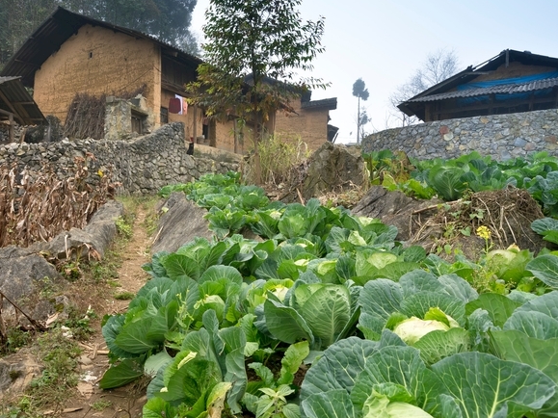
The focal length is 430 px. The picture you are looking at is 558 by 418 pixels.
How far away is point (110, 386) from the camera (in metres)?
1.84

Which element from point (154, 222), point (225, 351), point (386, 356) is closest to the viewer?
point (386, 356)

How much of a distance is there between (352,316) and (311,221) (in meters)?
2.08

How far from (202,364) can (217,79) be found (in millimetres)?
12392

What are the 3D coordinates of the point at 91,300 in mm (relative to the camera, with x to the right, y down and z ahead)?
(-1351, 661, 2907)

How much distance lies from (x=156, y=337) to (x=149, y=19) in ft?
111

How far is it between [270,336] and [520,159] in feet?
23.8

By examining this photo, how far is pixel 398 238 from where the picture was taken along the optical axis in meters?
3.70

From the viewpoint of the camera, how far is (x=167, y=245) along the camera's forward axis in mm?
4686

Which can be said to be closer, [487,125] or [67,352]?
[67,352]

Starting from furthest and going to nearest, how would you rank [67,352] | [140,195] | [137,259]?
[140,195], [137,259], [67,352]

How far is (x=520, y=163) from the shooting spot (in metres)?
7.11

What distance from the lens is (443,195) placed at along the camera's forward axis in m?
4.18

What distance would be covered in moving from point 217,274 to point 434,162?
478 centimetres

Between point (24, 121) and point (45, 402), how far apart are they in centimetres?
1781

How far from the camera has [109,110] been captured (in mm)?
14698

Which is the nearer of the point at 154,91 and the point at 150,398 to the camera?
the point at 150,398

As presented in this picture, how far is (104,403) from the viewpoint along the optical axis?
6.01ft

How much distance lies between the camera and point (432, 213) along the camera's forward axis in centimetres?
385

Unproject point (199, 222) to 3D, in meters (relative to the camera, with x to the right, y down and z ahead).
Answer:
(-0.86, 0.15, 4.44)

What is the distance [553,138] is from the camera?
45.9 feet

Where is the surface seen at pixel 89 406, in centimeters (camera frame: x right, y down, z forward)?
(-86, 90, 183)

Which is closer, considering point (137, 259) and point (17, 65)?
point (137, 259)
